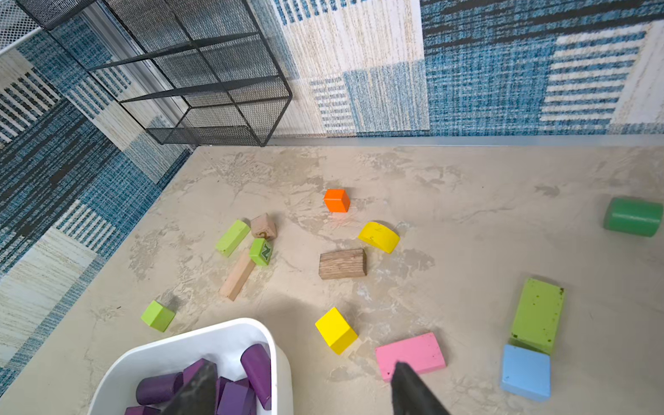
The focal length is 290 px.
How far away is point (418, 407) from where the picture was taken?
0.076 metres

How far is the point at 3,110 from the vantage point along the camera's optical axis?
484 mm

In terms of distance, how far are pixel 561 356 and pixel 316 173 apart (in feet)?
1.270

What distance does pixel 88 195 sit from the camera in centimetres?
61.1

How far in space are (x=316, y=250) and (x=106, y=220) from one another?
573 mm

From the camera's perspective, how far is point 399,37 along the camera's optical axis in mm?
419

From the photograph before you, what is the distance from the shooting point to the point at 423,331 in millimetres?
310

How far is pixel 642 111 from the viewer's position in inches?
14.85

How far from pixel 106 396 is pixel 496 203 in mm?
530

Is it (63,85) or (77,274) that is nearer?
(63,85)

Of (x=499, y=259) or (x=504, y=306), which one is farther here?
(x=499, y=259)

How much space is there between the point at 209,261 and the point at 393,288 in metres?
0.318

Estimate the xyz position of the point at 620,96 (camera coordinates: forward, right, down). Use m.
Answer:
(0.376, 0.335, -0.120)

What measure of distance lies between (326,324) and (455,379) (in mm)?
133

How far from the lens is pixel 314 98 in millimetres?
551

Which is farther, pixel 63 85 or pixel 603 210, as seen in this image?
pixel 63 85

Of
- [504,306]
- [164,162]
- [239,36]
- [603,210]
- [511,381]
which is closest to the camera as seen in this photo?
[511,381]

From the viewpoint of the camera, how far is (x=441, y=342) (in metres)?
0.299

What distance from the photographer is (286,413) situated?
27.2 cm

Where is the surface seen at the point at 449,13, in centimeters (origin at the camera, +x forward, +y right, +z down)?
(37.7, 14.2, -22.0)

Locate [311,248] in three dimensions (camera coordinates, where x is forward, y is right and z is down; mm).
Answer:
(425, -33, 58)

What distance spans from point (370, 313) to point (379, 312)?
0.036ft

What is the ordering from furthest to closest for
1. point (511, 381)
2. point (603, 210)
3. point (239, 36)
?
point (239, 36), point (603, 210), point (511, 381)
